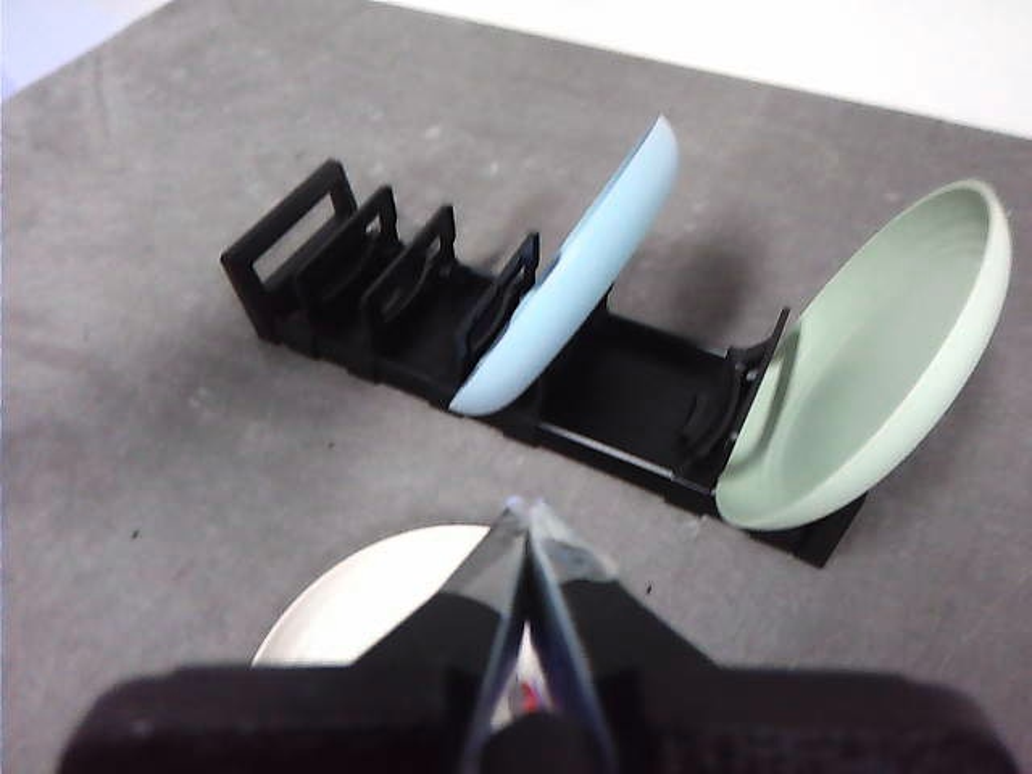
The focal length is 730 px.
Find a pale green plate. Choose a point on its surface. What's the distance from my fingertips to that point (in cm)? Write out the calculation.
Where the fingertips would meet: pixel (528, 525), depth ~ 13.4 cm
Pale green plate: pixel (887, 345), depth ~ 37.3 cm
Ahead = object depth - fingertip depth = 37.3 - 13.4 = 23.9 cm
Right of the fingertips ~ 18.3 cm
Down from the fingertips ~ -4.6 cm
Total distance = sqrt(ahead**2 + right**2 + down**2) = sqrt(23.9**2 + 18.3**2 + (-4.6)**2) = 30.5 cm
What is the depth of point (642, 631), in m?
0.09
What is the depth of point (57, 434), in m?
0.47
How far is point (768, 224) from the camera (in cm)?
57.7
